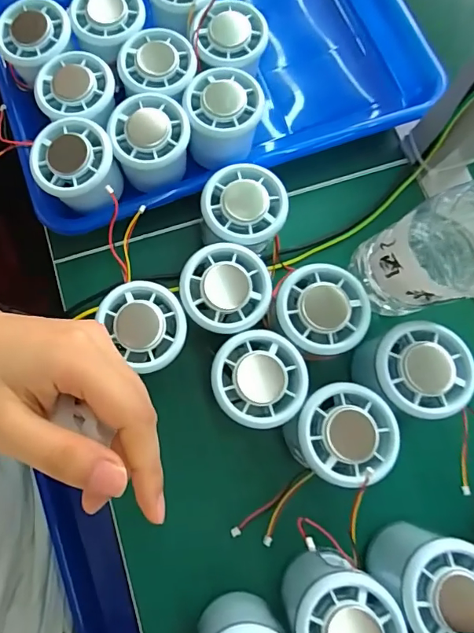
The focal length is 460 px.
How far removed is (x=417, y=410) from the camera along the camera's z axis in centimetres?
30.2

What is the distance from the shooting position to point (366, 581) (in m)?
0.28

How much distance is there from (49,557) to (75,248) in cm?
28.5

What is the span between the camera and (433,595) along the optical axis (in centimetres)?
28.2

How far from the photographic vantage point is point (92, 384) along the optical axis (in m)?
0.19

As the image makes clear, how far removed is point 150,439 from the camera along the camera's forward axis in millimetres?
198

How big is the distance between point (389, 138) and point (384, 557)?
309 millimetres

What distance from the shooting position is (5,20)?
30.4 cm

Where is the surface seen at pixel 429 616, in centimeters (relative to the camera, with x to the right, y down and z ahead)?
(9.8, 15.9, 28.8)

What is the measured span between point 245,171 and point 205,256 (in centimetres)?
6.7

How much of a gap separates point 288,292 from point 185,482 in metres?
0.16

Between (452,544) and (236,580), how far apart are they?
0.13 m

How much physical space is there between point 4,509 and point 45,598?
0.09 m

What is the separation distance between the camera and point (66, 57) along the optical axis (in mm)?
302

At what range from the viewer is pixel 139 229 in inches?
13.83

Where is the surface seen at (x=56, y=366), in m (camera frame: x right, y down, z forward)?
(-0.081, 0.020, 0.192)

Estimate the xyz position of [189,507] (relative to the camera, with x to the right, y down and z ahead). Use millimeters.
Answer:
(-40, 132, 342)

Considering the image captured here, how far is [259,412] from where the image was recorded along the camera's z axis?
0.955ft
